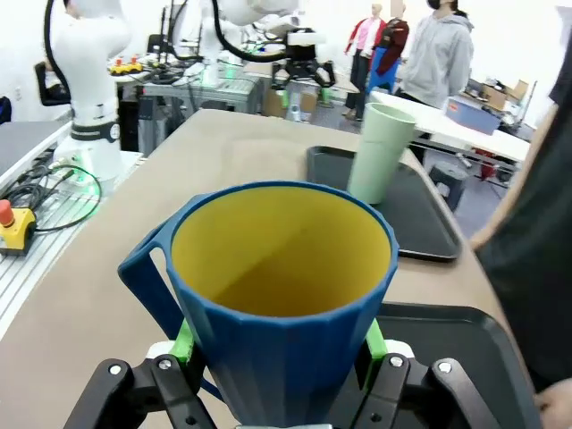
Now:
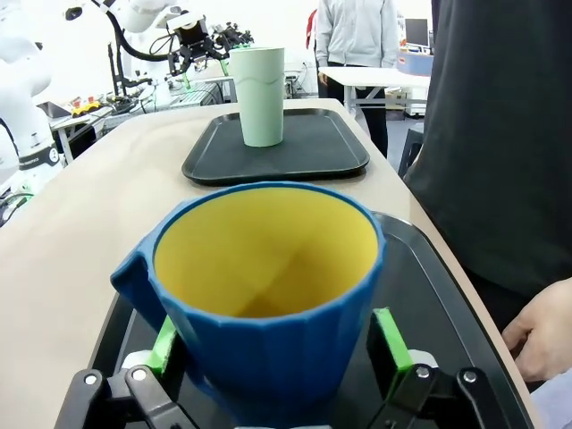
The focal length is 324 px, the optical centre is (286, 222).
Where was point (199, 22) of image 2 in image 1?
[315, 44]
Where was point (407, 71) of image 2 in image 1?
[457, 121]
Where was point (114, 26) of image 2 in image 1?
[213, 11]
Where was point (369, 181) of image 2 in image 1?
[462, 271]
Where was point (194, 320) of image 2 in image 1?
on the gripper
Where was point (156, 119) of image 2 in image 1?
[234, 122]
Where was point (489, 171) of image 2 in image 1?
[560, 301]
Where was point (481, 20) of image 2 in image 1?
out of view
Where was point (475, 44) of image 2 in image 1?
out of view
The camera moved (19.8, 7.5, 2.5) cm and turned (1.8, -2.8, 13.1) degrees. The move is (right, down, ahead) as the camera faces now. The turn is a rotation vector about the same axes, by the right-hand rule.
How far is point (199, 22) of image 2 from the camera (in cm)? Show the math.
In image 1: (315, 44)
Lens distortion: too large to triangulate
Depth: about 60.3 cm
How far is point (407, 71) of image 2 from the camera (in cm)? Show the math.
In image 1: (457, 121)
Lens distortion: too large to triangulate
Depth: about 138.6 cm
